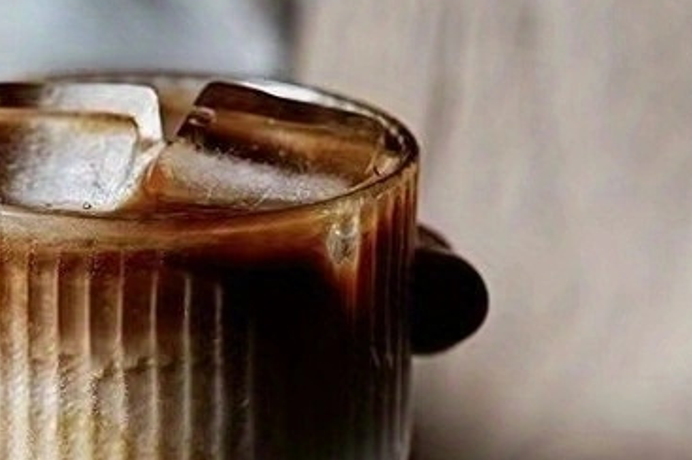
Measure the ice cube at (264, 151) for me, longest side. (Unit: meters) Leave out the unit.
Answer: 0.034
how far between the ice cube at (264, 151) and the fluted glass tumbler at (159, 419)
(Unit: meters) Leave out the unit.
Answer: 0.047
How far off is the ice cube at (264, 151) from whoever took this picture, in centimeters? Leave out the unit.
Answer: 51.0
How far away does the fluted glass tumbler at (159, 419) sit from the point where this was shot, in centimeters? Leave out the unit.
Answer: 48.5
